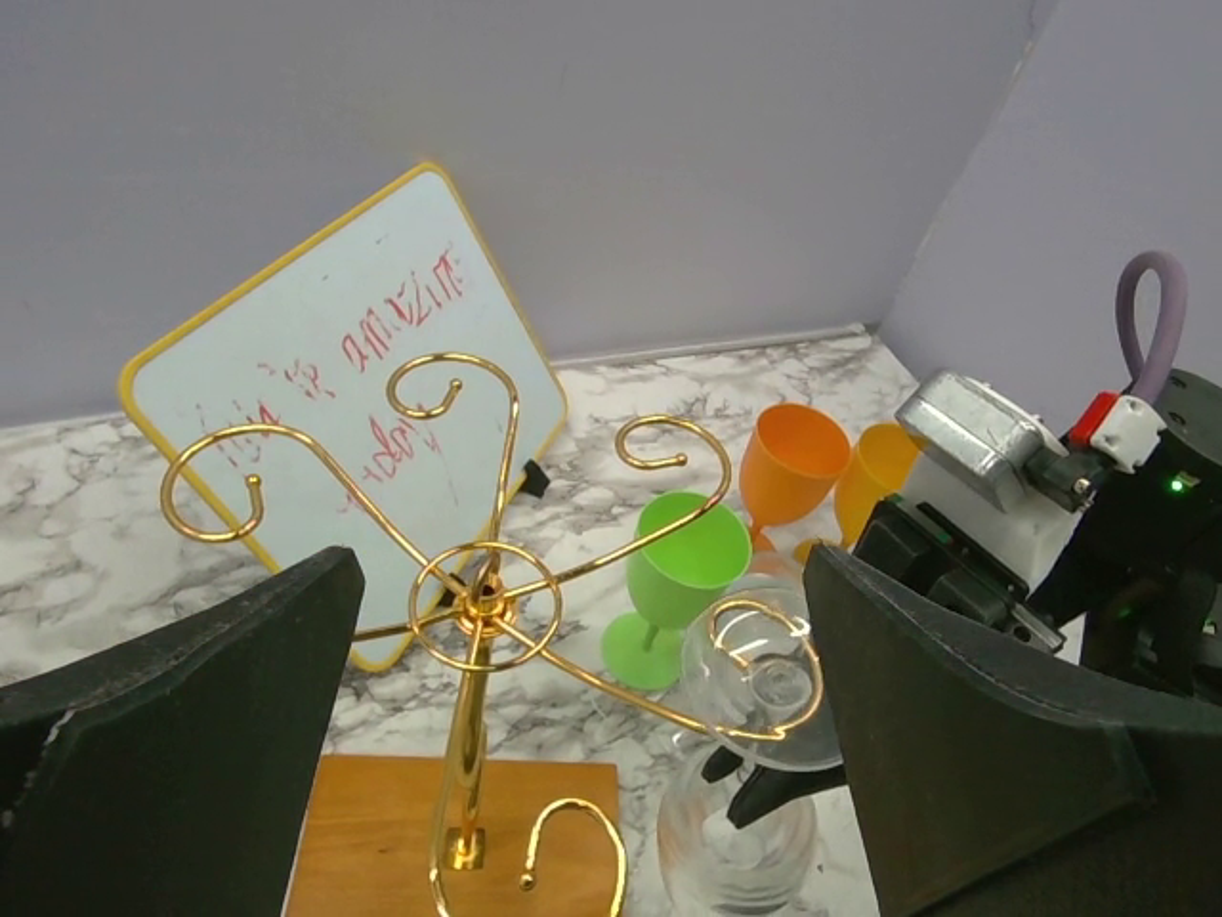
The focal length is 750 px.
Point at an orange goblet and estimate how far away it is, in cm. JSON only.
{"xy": [795, 434], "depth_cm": 65.3}
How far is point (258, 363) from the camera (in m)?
0.501
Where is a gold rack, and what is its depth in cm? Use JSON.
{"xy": [482, 610], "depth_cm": 28.2}
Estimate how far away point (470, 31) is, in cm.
58.1
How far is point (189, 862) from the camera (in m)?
0.089
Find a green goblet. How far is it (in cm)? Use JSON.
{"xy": [680, 574], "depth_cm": 54.3}
